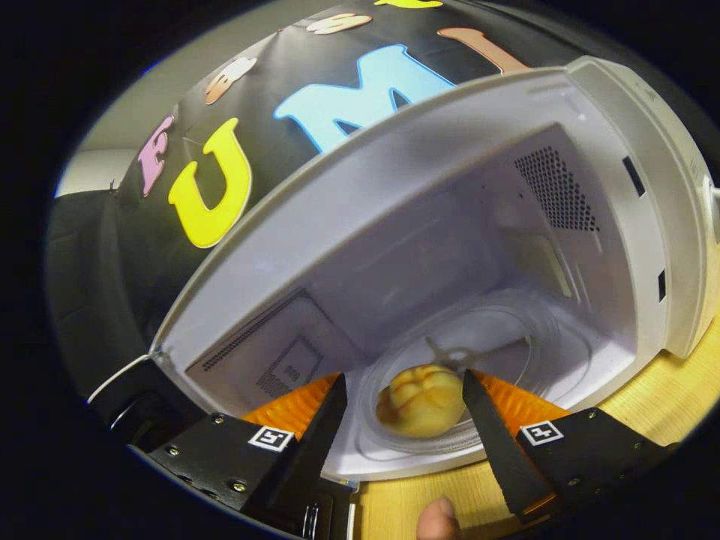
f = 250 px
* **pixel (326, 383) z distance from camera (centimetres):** 13
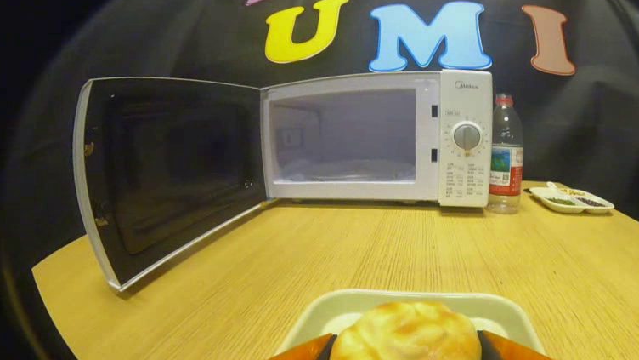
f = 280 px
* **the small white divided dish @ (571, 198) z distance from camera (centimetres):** 36
